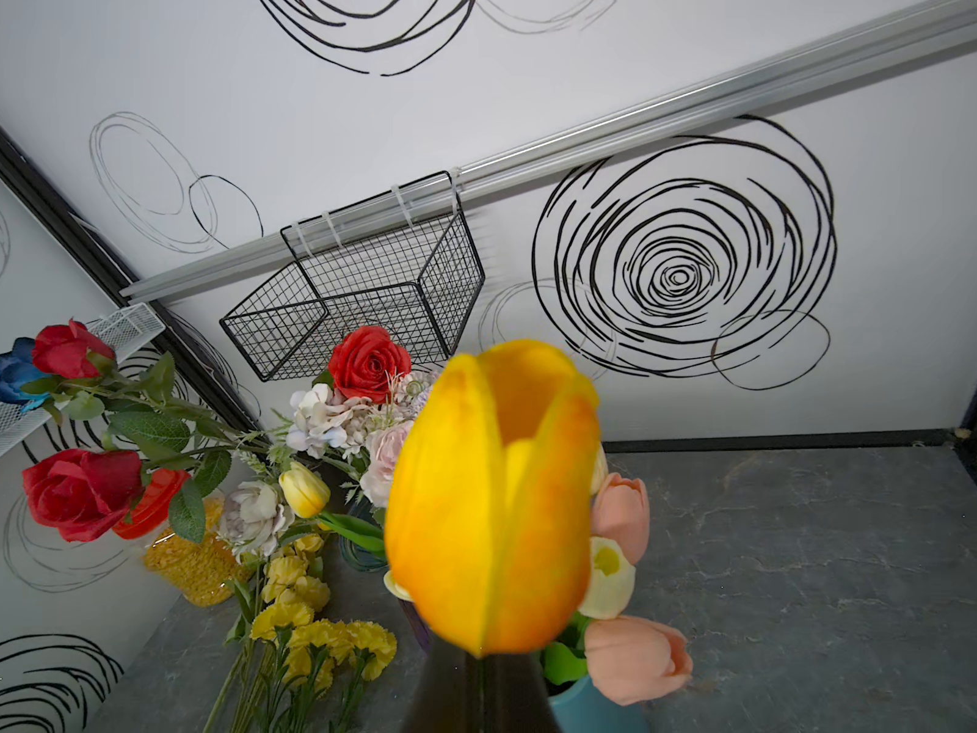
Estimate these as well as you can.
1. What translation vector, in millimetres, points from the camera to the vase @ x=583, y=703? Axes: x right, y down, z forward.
(65, 196, 254)
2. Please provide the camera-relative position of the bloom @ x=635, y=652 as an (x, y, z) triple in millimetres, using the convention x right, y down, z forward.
(71, 121, 185)
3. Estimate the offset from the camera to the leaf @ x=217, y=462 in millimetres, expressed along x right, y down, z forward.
(-260, 90, 406)
